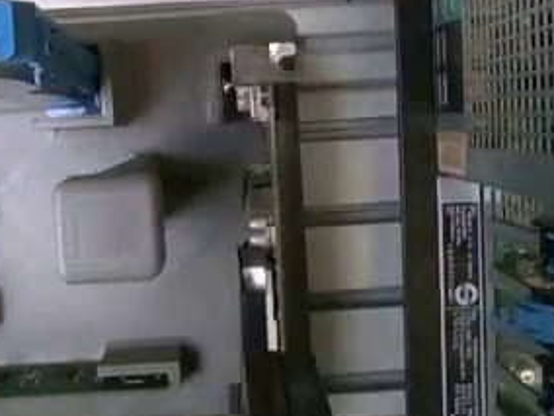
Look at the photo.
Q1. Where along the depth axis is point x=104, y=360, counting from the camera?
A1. Around 33.5cm.

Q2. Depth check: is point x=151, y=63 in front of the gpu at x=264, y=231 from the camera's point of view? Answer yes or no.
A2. No.

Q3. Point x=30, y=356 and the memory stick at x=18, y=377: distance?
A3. Around 1.3cm.

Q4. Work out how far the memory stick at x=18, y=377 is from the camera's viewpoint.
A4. Around 33.4cm.

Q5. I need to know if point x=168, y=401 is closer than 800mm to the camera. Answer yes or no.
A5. Yes.

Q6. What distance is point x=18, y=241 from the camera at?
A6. Around 33.9cm.

